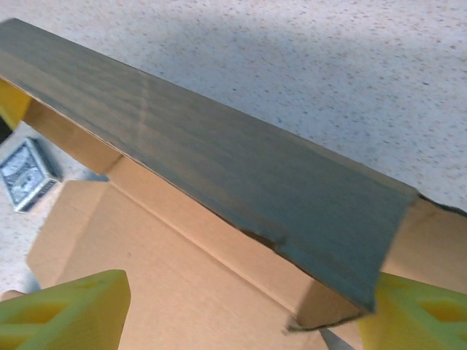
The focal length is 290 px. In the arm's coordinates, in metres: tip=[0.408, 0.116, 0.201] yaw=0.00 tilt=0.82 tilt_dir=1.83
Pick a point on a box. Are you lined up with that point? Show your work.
Box: pixel (30, 176)
Spot straight below the gripper: (293, 277)
Offset right in the picture ≈ -0.335 m
Offset up in the picture ≈ 0.129 m
Picture right, in the arm's axes = (cos(yaw), sin(yaw)) = (cos(0.00), sin(0.00)) = (1.000, 0.000)
Picture up, in the arm's axes = (-sin(yaw), cos(yaw)) = (0.000, 1.000)
Move = offset right · picture right + offset up · picture up = -0.335 · (1.000, 0.000) + 0.129 · (0.000, 1.000) = (-0.335, 0.129) m
Goal = tip + move = (0.408, 0.116) + (-0.335, 0.129) = (0.073, 0.245) m
Length of the move = √((-0.335)² + 0.129²) = 0.359 m
Lined up (within 0.02 m)? 0.359 ≥ 0.02, so no
